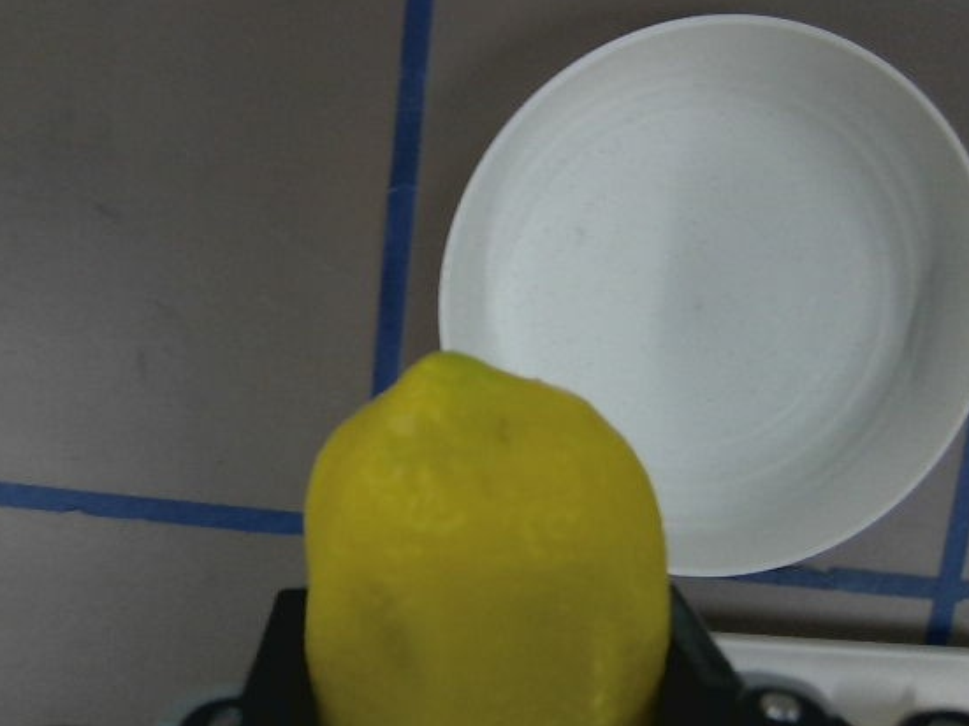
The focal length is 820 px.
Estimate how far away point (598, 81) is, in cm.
28.0
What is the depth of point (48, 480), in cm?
32.0
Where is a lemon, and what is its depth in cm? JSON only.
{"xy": [488, 610], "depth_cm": 12.2}
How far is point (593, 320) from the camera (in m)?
0.308
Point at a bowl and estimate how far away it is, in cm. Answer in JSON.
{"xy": [711, 238], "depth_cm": 30.4}
